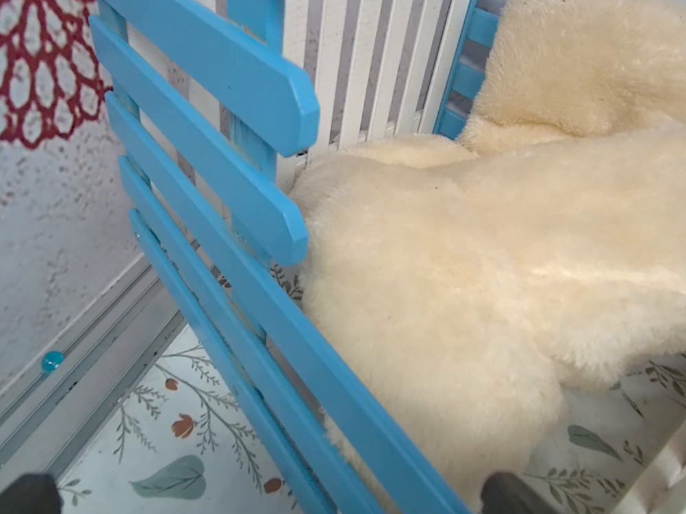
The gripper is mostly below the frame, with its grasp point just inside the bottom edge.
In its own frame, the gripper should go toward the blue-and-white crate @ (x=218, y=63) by 17 millimeters to the left and 70 millimeters up.
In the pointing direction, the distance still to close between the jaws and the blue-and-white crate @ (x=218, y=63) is 74 millimeters.
